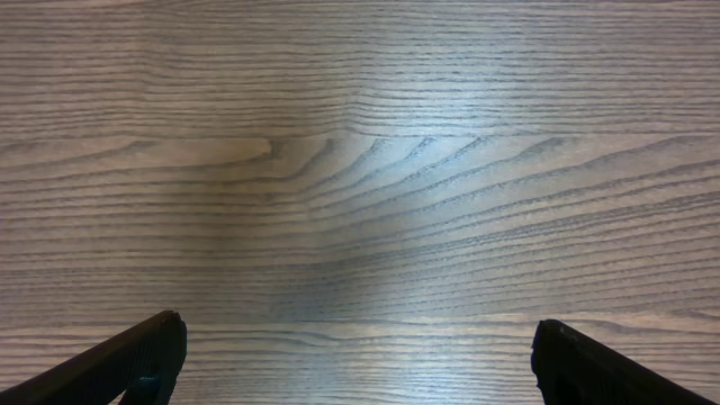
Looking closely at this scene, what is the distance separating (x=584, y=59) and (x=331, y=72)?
0.16 metres

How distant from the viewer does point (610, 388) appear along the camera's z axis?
0.07 meters

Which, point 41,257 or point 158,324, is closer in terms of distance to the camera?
point 158,324

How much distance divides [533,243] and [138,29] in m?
0.28

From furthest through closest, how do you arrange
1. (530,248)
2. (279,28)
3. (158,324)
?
(530,248) → (279,28) → (158,324)

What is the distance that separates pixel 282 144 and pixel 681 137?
0.26 m

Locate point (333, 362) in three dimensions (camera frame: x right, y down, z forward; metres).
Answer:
(-0.019, 0.110, 0.251)

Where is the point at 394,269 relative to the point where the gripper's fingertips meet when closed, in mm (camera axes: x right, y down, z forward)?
(23, 10, 148)

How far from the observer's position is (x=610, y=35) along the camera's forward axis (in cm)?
22.7

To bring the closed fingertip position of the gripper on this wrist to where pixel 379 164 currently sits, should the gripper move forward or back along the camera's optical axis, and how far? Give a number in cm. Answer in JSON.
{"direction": "forward", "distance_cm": 13.9}

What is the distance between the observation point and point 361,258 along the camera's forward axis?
242mm

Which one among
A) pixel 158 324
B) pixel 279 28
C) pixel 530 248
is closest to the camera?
pixel 158 324

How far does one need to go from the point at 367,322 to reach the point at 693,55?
0.27 metres

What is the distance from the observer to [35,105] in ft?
0.73

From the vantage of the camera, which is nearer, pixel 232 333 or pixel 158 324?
pixel 158 324

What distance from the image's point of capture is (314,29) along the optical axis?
22.2 cm

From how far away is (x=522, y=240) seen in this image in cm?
24.3

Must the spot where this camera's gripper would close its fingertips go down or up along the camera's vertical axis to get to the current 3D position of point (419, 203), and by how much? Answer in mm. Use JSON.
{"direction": "up", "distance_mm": 34}

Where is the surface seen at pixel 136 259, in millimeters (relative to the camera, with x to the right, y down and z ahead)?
(-147, 37, 238)

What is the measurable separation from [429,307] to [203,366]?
16.0 centimetres

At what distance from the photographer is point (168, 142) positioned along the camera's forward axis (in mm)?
229

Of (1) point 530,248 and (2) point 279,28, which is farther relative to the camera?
(1) point 530,248

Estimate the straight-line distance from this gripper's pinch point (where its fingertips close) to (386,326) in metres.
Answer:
0.16

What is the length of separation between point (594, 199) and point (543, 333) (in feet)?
0.62

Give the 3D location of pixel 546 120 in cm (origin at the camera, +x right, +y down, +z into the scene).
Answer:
(11.8, -5.3, 23.3)

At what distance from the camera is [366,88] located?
228 mm

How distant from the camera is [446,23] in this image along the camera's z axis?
22.4cm
